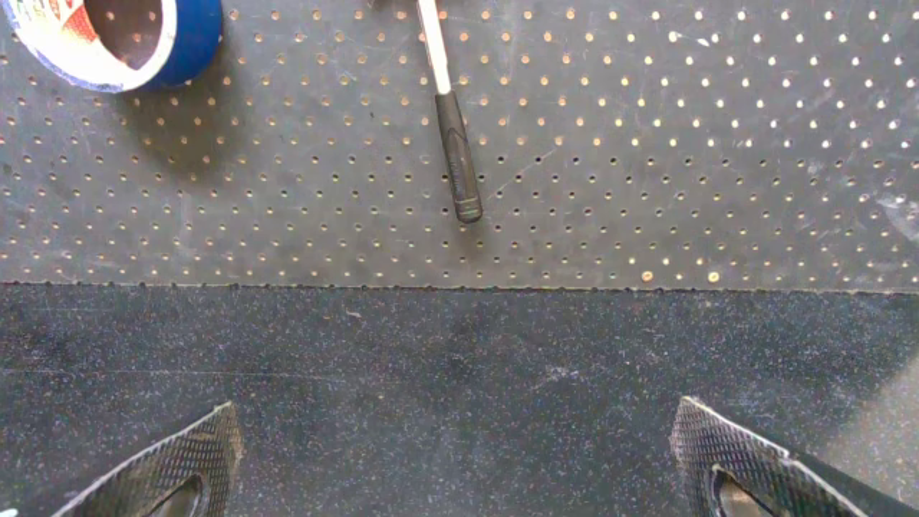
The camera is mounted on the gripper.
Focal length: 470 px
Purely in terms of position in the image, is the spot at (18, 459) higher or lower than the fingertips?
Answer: lower
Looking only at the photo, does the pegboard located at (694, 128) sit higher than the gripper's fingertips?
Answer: yes
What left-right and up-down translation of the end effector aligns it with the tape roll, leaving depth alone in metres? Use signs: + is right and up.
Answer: -0.22, 0.06
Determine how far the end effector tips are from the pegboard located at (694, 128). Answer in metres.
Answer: 0.28
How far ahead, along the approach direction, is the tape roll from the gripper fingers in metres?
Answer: 0.25
